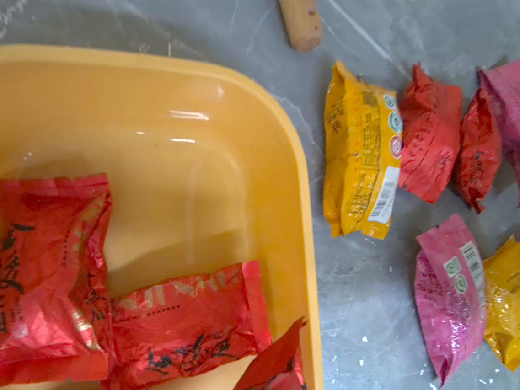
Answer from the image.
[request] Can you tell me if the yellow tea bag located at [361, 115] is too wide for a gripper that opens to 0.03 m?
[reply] yes
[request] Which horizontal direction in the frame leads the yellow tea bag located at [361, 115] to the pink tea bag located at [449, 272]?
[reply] right
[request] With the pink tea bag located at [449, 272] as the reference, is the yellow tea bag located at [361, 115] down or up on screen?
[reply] up
